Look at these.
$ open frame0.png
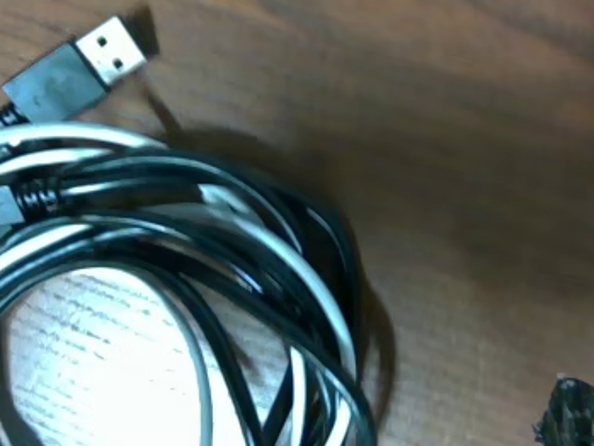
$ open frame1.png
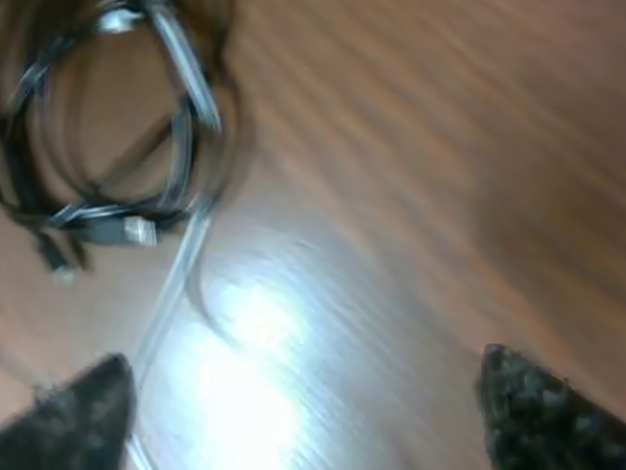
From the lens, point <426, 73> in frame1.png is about 19.0 centimetres away.
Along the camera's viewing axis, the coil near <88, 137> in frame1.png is 25.0 centimetres out.
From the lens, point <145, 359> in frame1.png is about 24.1 centimetres away.
